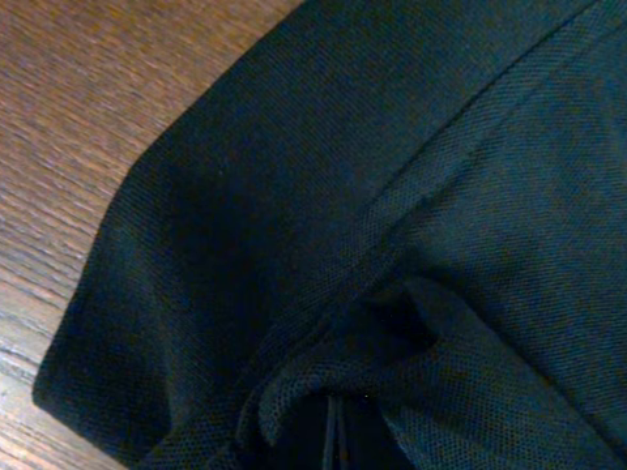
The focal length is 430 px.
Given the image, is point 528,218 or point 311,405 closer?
point 311,405

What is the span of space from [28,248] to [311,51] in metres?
0.091

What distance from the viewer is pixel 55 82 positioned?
0.388 ft

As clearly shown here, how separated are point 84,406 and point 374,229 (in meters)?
0.085

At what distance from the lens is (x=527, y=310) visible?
0.118 metres

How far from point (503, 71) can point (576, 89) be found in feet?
0.081

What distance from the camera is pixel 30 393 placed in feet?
0.363

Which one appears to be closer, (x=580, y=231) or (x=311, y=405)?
(x=311, y=405)

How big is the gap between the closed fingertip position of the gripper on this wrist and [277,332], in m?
0.022

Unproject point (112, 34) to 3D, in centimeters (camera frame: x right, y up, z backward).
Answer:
(-5.5, 5.5, -12.0)

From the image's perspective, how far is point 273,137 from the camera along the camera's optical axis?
0.383ft

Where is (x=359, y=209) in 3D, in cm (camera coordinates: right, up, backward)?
(1.3, 0.7, -11.6)

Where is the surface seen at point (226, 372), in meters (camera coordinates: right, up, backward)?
(-0.021, -0.034, -0.105)

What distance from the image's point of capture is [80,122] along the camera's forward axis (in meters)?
0.117

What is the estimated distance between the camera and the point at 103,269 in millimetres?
111

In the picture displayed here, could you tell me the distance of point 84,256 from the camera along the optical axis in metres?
0.114

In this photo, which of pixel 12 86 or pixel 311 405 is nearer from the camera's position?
pixel 311 405

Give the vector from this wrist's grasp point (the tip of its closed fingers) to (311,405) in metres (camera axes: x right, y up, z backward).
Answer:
(-0.006, 0.005, 0.022)

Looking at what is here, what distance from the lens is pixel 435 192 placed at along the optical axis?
4.59 inches

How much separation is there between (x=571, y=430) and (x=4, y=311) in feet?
0.492

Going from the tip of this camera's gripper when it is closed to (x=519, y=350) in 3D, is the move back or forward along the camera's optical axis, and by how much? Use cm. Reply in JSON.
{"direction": "forward", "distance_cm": 2.1}

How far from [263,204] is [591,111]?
10.2cm

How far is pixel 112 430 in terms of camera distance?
10.5cm

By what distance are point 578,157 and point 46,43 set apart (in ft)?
0.506

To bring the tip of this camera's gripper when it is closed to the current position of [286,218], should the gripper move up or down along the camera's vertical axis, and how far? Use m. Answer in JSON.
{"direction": "up", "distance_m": 0.038}
